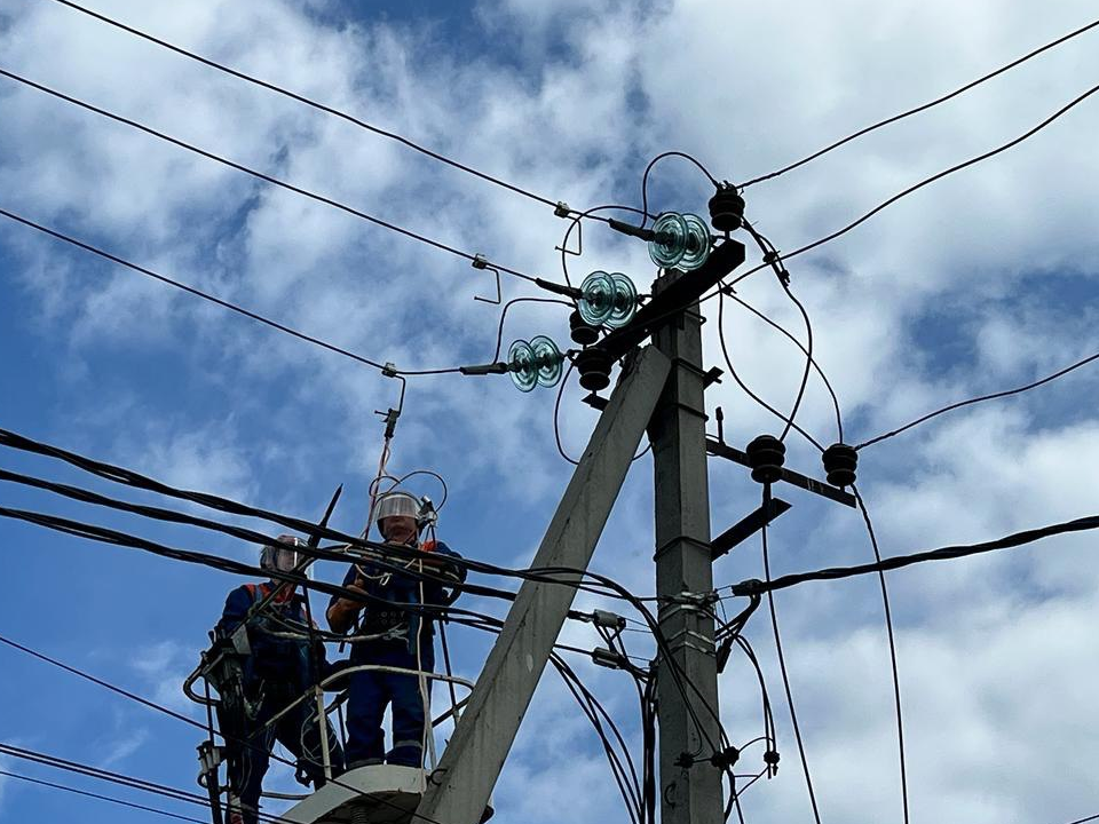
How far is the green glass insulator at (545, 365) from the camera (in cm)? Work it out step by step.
Opposite edges: (542, 335), (553, 387)
Real size ~ 31.9 cm
Size in the image = sqrt((553 - 542)**2 + (387 - 335)**2) = 53 px
Focal length ~ 1700 px
Distance = focal length * real size / size in the image = 1700 * 31.9 / 53 = 1023.2 cm
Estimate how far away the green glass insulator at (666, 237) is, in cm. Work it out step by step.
Opposite edges: (673, 212), (664, 268)
Real size ~ 32.4 cm
Size in the image = sqrt((673 - 664)**2 + (268 - 212)**2) = 57 px
Distance = focal length * real size / size in the image = 1700 * 32.4 / 57 = 966.3 cm
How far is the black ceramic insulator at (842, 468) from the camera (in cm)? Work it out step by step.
Opposite edges: (839, 442), (839, 488)
Real size ~ 26.0 cm
Size in the image = 488 - 442 = 46 px
Distance = focal length * real size / size in the image = 1700 * 26.0 / 46 = 960.9 cm
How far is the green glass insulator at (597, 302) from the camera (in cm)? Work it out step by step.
Opposite edges: (597, 271), (597, 327)
Real size ~ 32.4 cm
Size in the image = 327 - 271 = 56 px
Distance = focal length * real size / size in the image = 1700 * 32.4 / 56 = 983.6 cm
